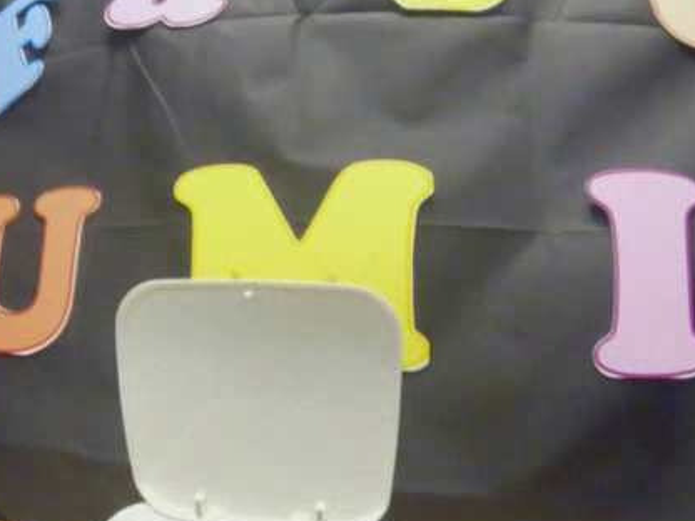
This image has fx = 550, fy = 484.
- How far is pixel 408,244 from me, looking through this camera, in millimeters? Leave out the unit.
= 682
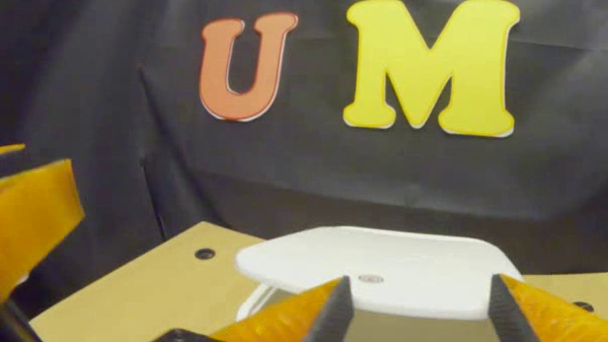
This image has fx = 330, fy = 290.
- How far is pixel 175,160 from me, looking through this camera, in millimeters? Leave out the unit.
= 991
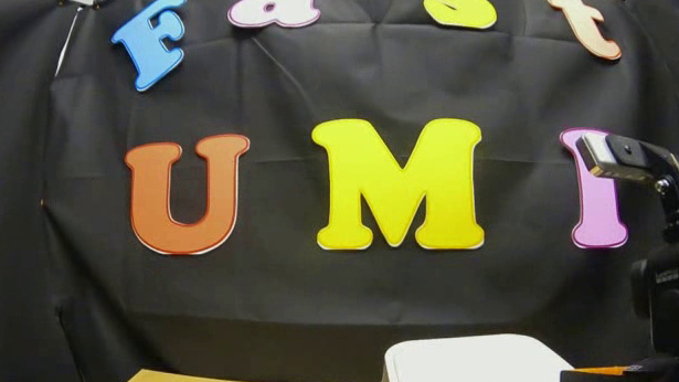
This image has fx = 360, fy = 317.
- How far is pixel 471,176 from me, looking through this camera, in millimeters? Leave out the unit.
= 715
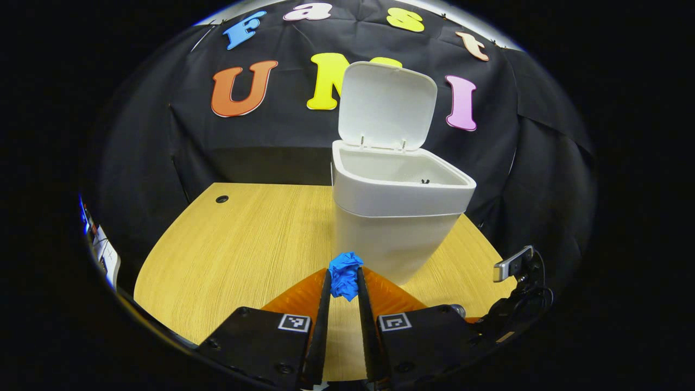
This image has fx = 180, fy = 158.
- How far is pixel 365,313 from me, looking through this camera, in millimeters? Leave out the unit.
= 79
